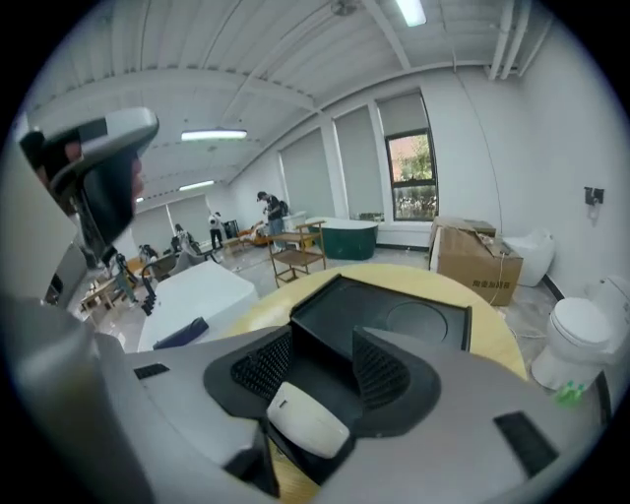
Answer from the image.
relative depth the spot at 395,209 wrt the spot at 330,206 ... -0.85 m
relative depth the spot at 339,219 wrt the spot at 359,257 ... 0.64 m
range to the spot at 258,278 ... 2.61 m
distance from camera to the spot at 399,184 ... 2.40 m
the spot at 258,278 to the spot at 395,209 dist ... 2.91 m
